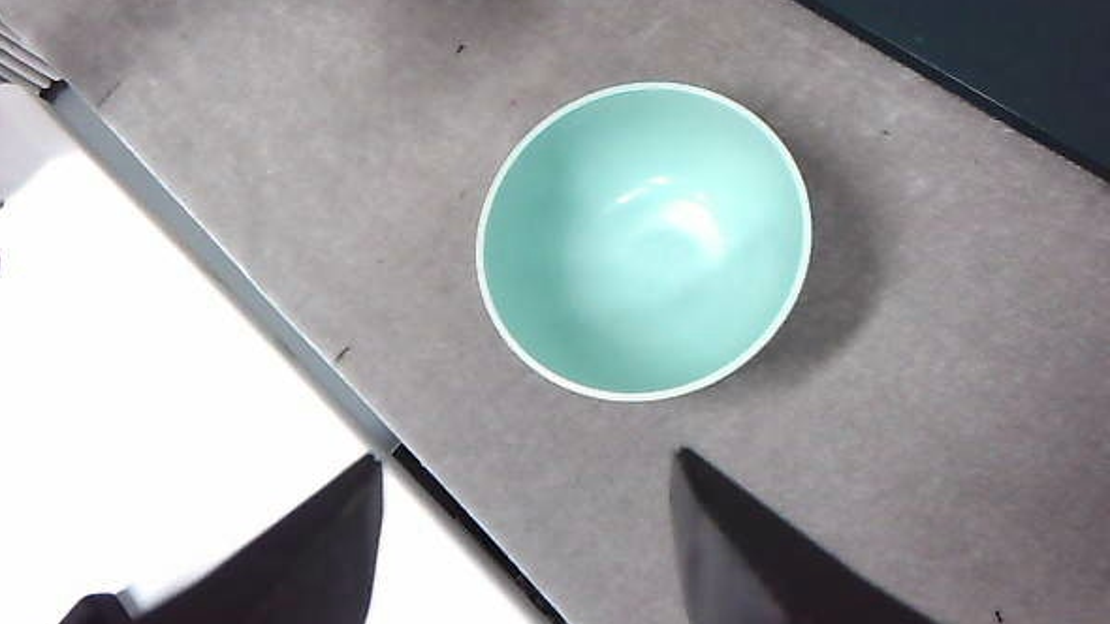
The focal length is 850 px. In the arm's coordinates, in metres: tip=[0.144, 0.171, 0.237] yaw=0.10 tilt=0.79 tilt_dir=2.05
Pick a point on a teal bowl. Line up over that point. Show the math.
Teal bowl: at (644, 245)
Where the gripper would land: (722, 550)
Error right in the picture ~ -0.022 m
Error up in the picture ~ 0.120 m
Picture right, in the arm's axes = (cos(yaw), sin(yaw)) = (cos(0.10), sin(0.10)) = (0.995, 0.100)
Picture up, in the arm's axes = (-sin(yaw), cos(yaw)) = (-0.100, 0.995)
Move = error right * picture right + error up * picture up = -0.022 * (0.995, 0.100) + 0.120 * (-0.100, 0.995) = (-0.034, 0.117) m
Target = tip + move = (0.144, 0.171) + (-0.034, 0.117) = (0.110, 0.288) m
Length of the move = sqrt((-0.034)**2 + 0.117**2) = 0.122 m
Lined up to begin with (within 0.02 m)? 0.122 >= 0.02, so no
